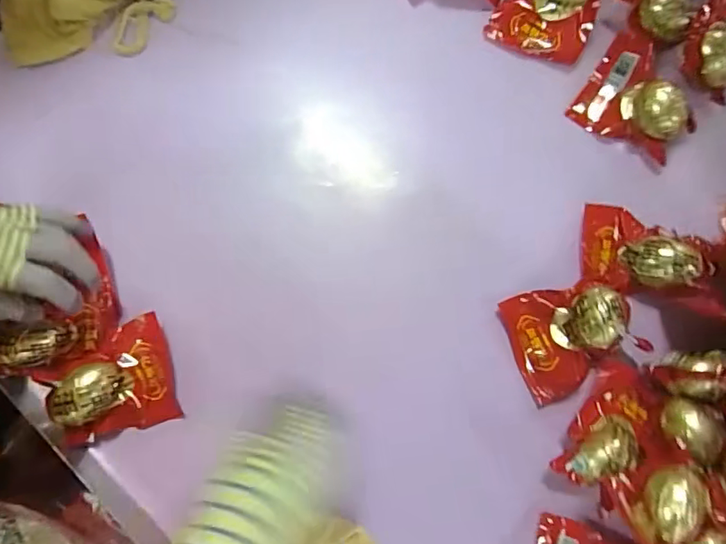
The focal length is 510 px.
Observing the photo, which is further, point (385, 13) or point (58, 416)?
point (385, 13)

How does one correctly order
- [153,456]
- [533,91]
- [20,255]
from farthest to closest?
[533,91] → [153,456] → [20,255]

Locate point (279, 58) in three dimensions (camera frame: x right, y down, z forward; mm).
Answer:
(-90, -230, 552)

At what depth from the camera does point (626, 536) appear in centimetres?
43.2

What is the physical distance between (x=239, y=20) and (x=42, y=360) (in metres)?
0.39

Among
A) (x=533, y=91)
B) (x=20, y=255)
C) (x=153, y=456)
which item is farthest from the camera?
(x=533, y=91)

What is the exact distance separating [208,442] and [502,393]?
286mm

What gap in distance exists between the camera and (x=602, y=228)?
48.4 cm

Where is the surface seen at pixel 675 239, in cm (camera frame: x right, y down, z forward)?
(27.7, -2.9, 45.5)

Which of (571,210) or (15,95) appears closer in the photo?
(571,210)

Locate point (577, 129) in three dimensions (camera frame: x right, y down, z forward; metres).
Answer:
(0.212, -0.141, 0.508)

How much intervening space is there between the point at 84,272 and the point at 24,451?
0.20 meters

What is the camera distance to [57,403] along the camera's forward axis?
42.5 centimetres

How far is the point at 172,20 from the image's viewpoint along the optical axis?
1.784 ft

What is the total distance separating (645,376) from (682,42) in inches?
13.38

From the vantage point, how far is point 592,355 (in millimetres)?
458

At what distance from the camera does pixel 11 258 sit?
385mm

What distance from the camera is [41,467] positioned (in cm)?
49.2

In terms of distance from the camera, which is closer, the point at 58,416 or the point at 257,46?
the point at 58,416

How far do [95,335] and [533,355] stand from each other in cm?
39.5

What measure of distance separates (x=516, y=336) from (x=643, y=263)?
0.13 metres

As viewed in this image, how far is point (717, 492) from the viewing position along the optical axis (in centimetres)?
40.2

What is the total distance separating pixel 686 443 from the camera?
1.385 ft
